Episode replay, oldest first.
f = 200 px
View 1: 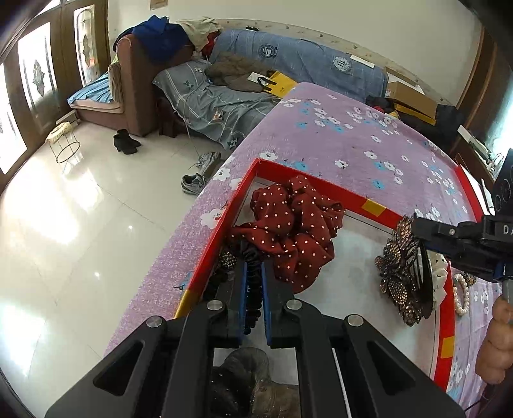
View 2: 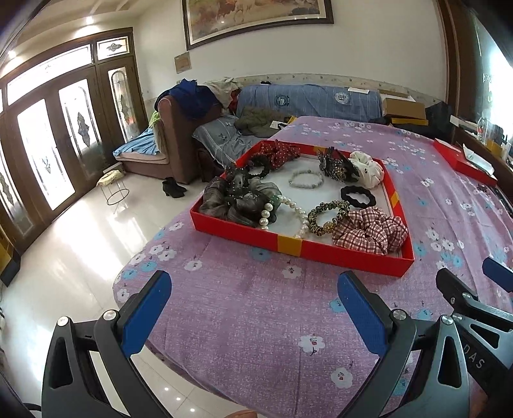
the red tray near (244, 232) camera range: 211 mm
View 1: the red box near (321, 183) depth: 170 mm
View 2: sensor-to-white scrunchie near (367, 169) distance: 280 mm
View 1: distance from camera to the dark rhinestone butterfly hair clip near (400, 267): 121 mm
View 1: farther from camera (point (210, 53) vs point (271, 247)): point (210, 53)
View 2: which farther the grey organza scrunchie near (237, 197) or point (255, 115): point (255, 115)
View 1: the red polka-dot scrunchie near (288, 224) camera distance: 131 mm
